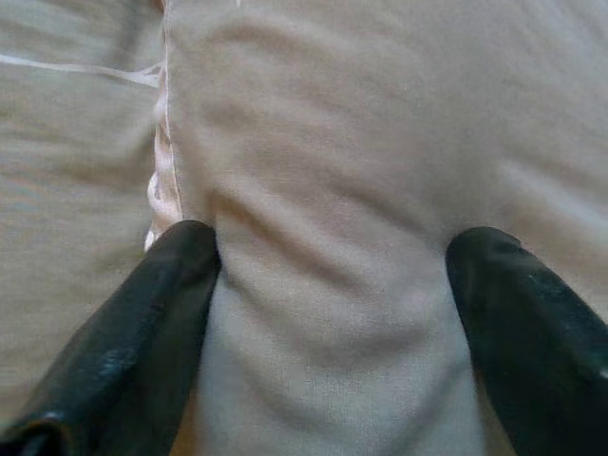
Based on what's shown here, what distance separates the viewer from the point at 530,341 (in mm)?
67

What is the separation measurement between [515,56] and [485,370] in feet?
0.269

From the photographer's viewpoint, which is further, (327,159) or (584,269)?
(584,269)

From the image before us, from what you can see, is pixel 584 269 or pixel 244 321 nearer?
pixel 244 321

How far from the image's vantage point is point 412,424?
2.87 inches

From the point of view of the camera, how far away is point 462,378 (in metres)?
0.080

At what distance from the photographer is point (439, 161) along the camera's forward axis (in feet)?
0.293

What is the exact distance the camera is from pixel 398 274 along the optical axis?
8.2cm

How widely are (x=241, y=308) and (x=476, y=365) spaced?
51 mm

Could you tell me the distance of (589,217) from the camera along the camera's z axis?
0.346 feet

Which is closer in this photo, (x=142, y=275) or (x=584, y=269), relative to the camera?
(x=142, y=275)

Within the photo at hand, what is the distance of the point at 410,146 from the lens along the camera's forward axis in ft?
0.283

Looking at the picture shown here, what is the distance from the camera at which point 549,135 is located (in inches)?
4.20

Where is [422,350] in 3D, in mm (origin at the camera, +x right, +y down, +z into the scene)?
(23, 25, 79)

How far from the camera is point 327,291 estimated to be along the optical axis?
0.252 ft

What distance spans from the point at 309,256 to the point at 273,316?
1.4 centimetres

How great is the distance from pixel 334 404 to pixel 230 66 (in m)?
0.079

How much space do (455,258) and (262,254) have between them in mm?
44

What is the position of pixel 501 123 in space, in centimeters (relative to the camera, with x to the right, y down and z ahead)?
(5.0, -2.7, 9.9)

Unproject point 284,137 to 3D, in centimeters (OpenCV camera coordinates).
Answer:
(-0.5, -2.0, 8.5)

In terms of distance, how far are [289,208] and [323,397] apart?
0.038m
